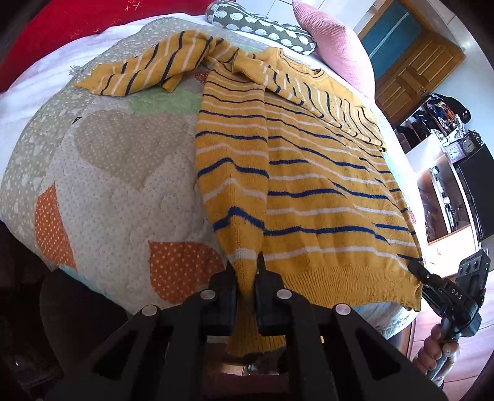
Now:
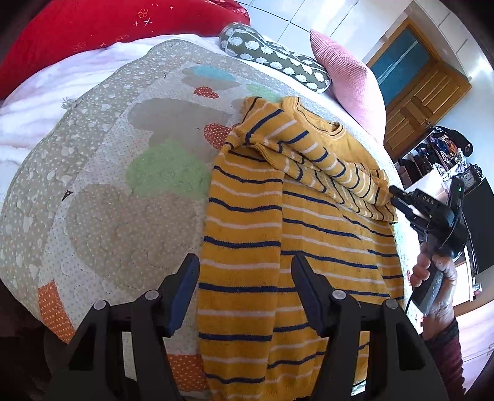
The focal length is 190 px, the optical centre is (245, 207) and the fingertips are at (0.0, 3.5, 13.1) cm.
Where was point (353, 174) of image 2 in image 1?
[332, 99]
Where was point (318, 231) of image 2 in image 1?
[298, 130]
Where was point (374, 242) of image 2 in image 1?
[363, 154]
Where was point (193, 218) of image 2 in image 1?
[185, 125]
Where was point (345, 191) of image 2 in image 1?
[323, 108]
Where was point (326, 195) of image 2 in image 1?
[303, 107]
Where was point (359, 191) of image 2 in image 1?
[338, 112]
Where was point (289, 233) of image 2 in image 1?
[270, 125]
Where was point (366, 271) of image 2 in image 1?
[355, 171]
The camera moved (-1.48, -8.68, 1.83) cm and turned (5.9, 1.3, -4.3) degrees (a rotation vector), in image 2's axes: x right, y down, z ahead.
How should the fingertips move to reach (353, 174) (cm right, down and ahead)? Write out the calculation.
Same point in image 1: (332, 99)
Lens distortion: too large to triangulate
Depth by eye ≈ 27.2 cm
Right of the camera ≈ 17.7 cm
Down from the camera ≈ -5.4 cm
Offset = (right, down, depth) − fingertips = (17.7, -5.4, 27.2) − (0.0, 3.5, 13.1) = (17.7, -8.9, 14.1) cm
Between the fingers? no
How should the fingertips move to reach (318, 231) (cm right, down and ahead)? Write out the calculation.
Same point in image 1: (298, 130)
Lens distortion: too large to triangulate
Depth by eye ≈ 22.5 cm
Right of the camera ≈ 9.2 cm
Down from the camera ≈ 3.1 cm
Offset = (right, down, depth) − fingertips = (9.2, 3.1, 22.5) − (0.0, 3.5, 13.1) = (9.2, -0.4, 9.4) cm
Between the fingers? no
